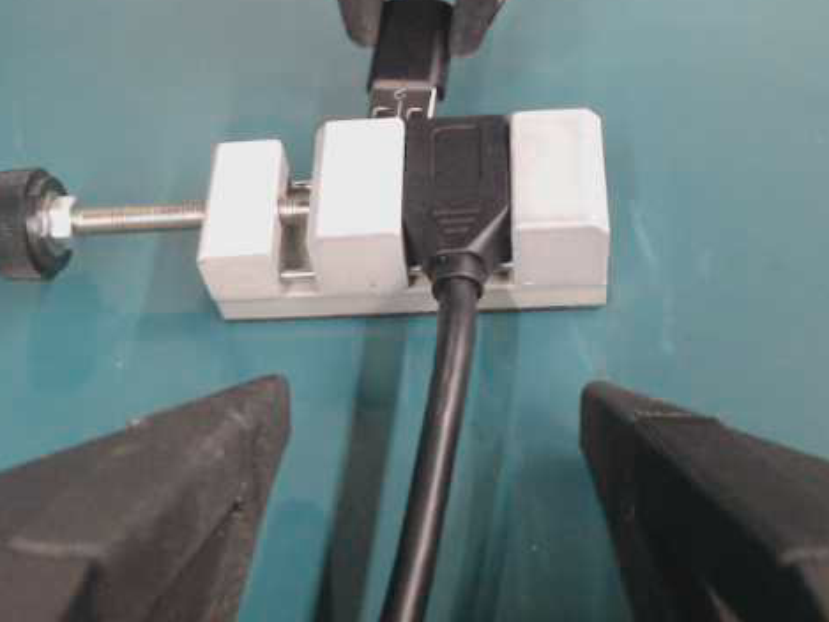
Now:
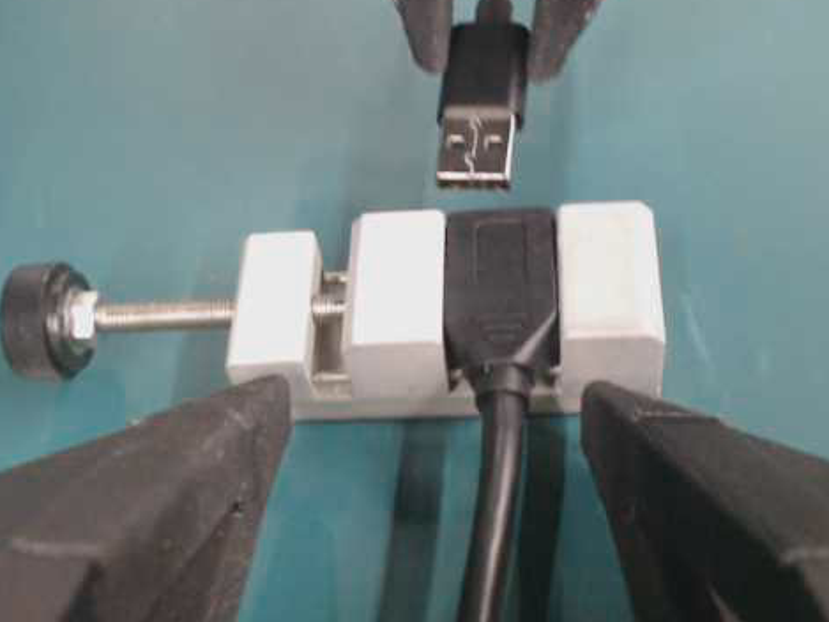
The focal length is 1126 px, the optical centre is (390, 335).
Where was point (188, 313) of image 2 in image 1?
[160, 215]
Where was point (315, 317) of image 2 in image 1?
[281, 218]
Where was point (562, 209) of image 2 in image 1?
[515, 115]
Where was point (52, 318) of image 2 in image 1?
[31, 221]
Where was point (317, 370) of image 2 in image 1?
[284, 268]
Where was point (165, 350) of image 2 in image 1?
[139, 250]
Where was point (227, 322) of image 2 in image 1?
[198, 223]
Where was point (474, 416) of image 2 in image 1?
[432, 307]
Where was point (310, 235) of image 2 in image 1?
[276, 143]
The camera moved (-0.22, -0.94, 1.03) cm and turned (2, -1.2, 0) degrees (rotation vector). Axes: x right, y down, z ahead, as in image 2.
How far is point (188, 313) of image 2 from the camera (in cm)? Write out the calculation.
In image 1: (160, 215)
Lens distortion: small
Corrected for the turn = (160, 215) rotated by (-2, 1.2, 0) degrees = (185, 255)
Parallax in y = 255 - 313 = -58 px
Pixels from centre = 255 - 335 = -80 px
Depth = (focal length * move down - pixels from centre * move ahead) / parallax = (1126 * (-0.94) - (-80) * 1.03) / (-58) = (-1058.44 - (-82.4)) / (-58) = -976.04 / (-58) = 16.8 cm
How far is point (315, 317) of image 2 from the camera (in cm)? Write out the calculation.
In image 1: (281, 218)
Lens distortion: small
Corrected for the turn = (281, 218) rotated by (-2, 1.2, 0) degrees = (305, 258)
Parallax in y = 258 - 317 = -59 px
Pixels from centre = 258 - 335 = -77 px
Depth = (focal length * move down - pixels from centre * move ahead) / parallax = (1126 * (-0.94) - (-77) * 1.03) / (-59) = (-1058.44 - (-79.31)) / (-59) = -979.13 / (-59) = 16.6 cm
